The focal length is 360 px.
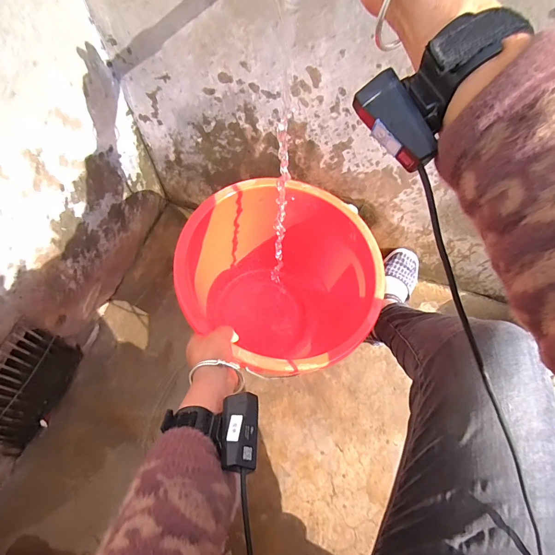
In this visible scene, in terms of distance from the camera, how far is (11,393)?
0.650 m

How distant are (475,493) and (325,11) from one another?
1.934 ft

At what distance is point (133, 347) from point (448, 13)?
0.813 meters

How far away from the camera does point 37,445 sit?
28.85 inches

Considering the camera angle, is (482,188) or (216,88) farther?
(216,88)

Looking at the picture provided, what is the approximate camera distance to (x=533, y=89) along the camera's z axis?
0.625ft

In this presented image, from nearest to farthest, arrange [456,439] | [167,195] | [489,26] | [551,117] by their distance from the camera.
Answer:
1. [551,117]
2. [489,26]
3. [456,439]
4. [167,195]

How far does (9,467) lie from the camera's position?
704 millimetres

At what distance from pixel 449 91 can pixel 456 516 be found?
388mm

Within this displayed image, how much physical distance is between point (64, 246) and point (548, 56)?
2.431 feet

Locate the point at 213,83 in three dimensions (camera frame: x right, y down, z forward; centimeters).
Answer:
(-11.2, -33.7, 61.9)

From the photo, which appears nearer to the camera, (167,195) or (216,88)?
(216,88)

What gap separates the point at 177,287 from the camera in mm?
500

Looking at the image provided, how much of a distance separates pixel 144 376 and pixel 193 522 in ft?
1.881

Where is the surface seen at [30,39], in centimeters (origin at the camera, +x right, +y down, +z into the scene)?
(-35.4, -34.1, 51.0)

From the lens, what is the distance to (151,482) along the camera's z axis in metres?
0.299

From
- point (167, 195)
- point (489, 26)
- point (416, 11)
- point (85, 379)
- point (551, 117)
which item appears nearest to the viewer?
point (551, 117)

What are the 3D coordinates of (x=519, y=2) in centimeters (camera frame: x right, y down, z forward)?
(26.5, -30.1, 39.0)

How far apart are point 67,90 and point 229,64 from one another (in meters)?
0.274

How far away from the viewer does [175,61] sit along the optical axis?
0.605 m

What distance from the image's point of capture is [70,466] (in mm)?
722

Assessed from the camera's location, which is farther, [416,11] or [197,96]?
[197,96]

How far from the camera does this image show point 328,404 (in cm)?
75.7
